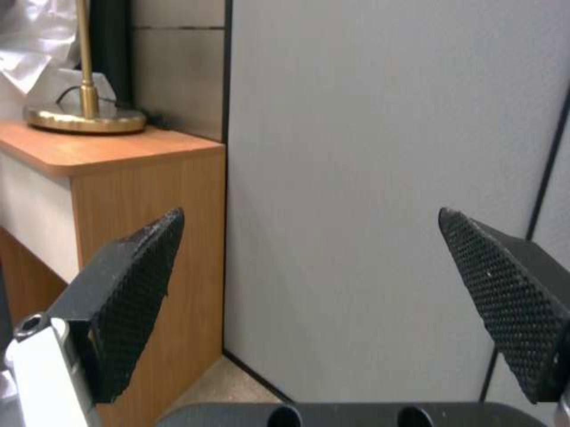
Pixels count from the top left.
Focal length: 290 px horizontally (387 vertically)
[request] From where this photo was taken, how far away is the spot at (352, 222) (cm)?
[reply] Its depth is about 55.3 cm.
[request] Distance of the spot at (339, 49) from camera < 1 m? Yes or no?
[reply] Yes
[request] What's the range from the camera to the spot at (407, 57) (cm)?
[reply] Looks like 45.0 cm.
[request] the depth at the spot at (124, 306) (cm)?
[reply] 8.1 cm or so.
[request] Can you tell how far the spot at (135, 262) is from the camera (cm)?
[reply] About 8.6 cm from the camera.
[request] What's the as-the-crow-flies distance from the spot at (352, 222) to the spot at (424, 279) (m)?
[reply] 0.146 m or so.
